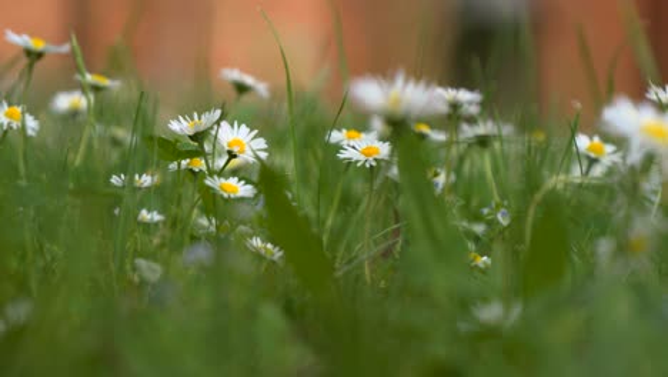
Query: I'd like the distance from the camera to the clump of daisy near <394, 97>. Answer in centimeters.
Result: 32
Query: Pixel <221, 269>: less than 14 centimeters from camera?
Result: no
Query: Compute the depth of pixel <368, 90> in camera coordinates. Answer in centimeters.
Result: 31
